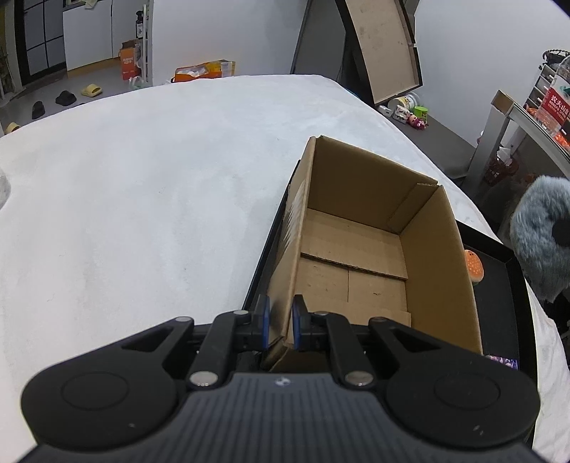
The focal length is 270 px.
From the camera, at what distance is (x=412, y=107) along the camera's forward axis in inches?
28.27

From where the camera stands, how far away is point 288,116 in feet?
1.563

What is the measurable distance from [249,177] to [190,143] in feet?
0.389

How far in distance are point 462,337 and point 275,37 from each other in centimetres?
171.4

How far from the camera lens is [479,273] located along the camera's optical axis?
27.4cm

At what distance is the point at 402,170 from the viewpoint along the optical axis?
0.244 m

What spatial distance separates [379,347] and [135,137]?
0.438 metres

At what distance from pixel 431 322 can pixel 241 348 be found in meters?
0.187

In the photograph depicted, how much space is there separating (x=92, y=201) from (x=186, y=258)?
0.528 ft

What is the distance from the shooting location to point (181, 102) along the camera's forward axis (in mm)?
452

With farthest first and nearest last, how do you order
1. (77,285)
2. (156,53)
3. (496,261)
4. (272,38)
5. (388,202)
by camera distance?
1. (272,38)
2. (156,53)
3. (496,261)
4. (388,202)
5. (77,285)

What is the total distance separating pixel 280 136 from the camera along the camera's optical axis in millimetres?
422

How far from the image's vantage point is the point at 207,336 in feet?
0.265

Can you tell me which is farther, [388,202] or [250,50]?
[250,50]

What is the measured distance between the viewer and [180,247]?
0.258 metres

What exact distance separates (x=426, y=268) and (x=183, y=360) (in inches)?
9.35

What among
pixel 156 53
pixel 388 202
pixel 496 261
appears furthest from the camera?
pixel 156 53

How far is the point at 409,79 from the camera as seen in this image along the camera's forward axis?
2.434 feet

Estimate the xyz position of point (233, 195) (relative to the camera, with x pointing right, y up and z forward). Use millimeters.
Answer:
(-57, 51, 316)

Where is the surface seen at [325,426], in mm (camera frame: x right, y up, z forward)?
(9, -38, 43)

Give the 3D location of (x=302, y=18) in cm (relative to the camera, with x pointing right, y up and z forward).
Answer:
(14.1, 136.0, 122.7)

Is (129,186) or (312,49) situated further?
(312,49)

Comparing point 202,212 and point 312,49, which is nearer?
point 202,212
